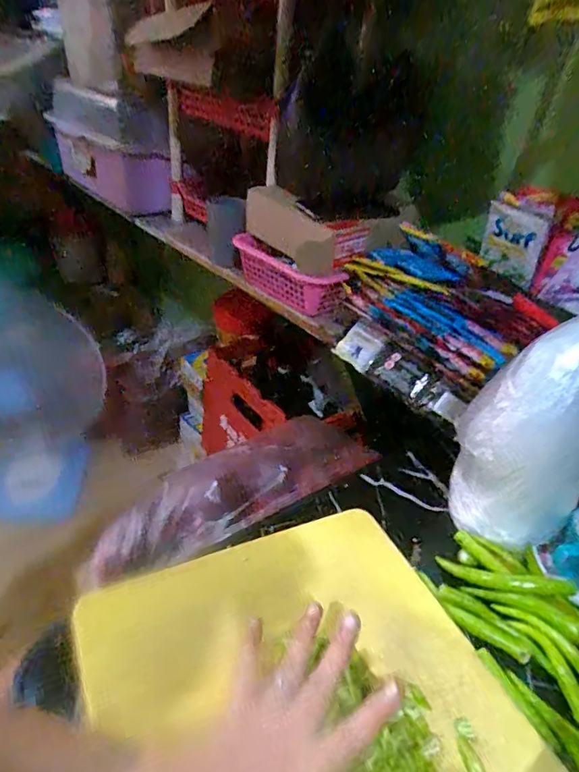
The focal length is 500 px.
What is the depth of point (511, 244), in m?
0.67
